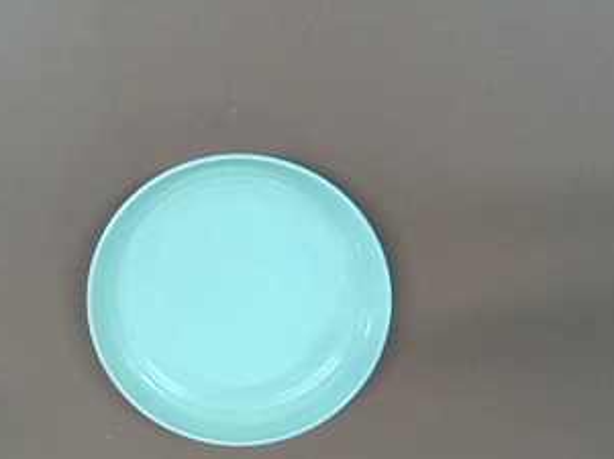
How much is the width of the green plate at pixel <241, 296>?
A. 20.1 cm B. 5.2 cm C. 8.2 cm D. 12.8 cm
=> A
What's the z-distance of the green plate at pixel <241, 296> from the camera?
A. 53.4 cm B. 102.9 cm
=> A
